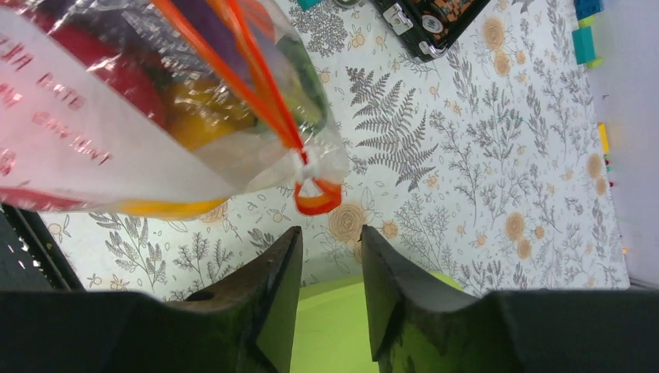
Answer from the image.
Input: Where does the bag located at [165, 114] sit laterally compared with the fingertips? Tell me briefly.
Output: 59 mm left, more or less.
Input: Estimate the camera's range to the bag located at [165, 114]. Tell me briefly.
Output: Looks like 120 mm.
